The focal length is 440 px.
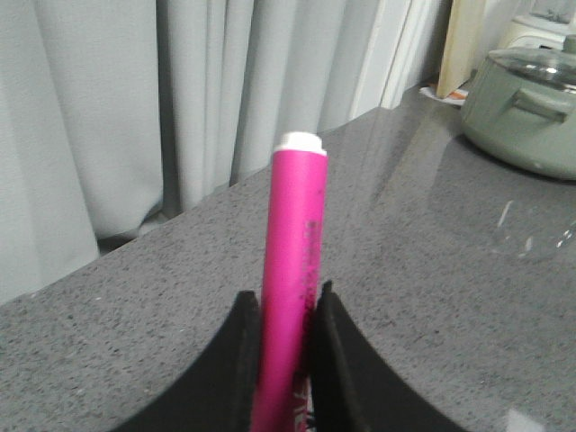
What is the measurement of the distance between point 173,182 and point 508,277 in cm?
35.5

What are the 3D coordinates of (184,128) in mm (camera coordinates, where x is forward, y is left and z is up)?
(422, 98, 66)

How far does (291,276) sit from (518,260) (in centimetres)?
44.4

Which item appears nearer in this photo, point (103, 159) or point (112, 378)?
point (112, 378)

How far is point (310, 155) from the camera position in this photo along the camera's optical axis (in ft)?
0.366

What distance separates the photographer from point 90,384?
272 millimetres

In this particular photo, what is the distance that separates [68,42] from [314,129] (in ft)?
1.196

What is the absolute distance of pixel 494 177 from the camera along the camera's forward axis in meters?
0.648

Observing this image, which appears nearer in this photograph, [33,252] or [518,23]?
[33,252]

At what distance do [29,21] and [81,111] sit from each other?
100 mm

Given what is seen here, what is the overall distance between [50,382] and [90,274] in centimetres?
9.5

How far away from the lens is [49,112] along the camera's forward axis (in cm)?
28.6

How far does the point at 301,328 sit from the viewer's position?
109mm

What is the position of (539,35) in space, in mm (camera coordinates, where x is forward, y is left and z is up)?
(922, -517, 335)

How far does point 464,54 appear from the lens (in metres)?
0.990

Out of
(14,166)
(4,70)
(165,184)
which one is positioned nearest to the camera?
(4,70)

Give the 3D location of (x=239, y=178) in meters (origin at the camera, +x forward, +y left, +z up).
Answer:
(0.545, 0.060, 0.024)

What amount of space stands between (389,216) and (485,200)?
0.162 metres

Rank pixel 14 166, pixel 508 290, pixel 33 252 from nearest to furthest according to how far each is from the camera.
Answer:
pixel 14 166 → pixel 33 252 → pixel 508 290

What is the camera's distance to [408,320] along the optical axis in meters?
0.370

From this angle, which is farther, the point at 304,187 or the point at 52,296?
the point at 52,296

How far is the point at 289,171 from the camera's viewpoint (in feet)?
0.366

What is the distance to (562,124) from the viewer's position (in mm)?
594
